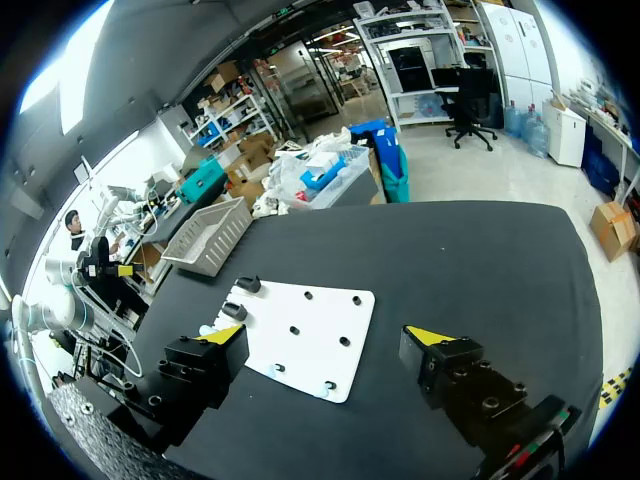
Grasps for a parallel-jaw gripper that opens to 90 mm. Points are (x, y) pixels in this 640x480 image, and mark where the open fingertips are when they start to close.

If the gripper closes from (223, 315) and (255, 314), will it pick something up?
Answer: Yes

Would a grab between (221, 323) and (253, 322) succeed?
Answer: No

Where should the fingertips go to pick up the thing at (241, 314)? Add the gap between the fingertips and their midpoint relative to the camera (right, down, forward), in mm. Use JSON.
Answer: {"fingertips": [[233, 325], [243, 303]], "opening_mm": 48, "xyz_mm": [-157, 116, 351]}

